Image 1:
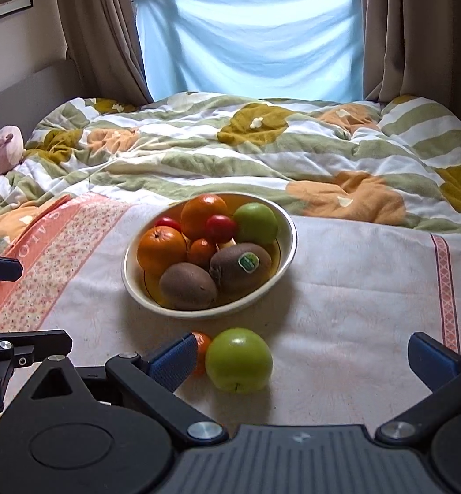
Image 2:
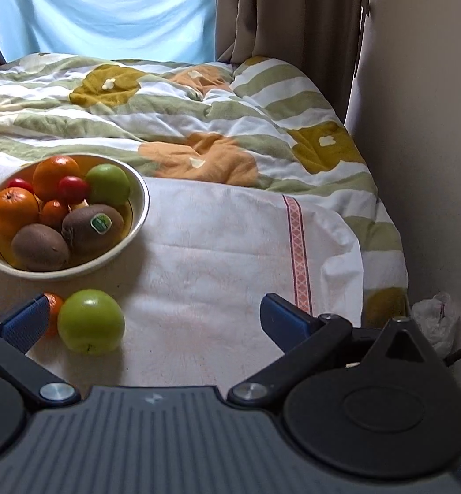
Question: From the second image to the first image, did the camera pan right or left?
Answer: left

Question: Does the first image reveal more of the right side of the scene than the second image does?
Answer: no

